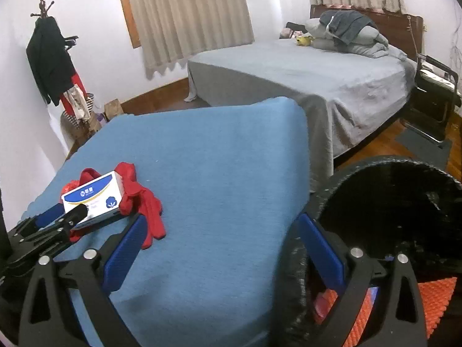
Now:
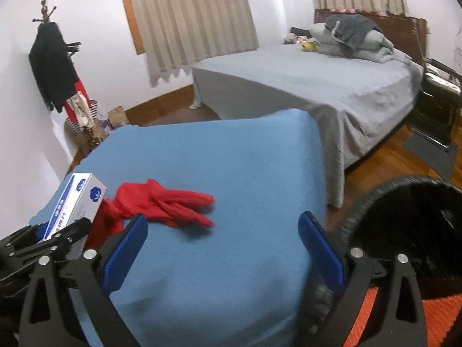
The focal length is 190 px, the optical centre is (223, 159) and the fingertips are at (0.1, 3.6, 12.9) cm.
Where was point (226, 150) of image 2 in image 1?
[213, 134]
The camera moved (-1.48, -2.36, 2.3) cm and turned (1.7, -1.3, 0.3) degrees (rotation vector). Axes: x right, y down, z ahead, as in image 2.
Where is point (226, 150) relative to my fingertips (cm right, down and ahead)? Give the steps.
In image 1: (213, 134)
Lens distortion: too large to triangulate
Depth ≈ 33.4 cm
Right of the camera = (x − centre x) × depth / focal length = (226 − 223) × 33.4 / 190 = 0.5 cm
Down from the camera = (y − centre y) × depth / focal length = (150 − 159) × 33.4 / 190 = -1.6 cm
Offset = (right, down, depth) − fingertips = (0.5, -1.6, 33.4) − (0.1, 3.6, 12.9) = (0.4, -5.2, 20.5) cm
Between the fingers? no
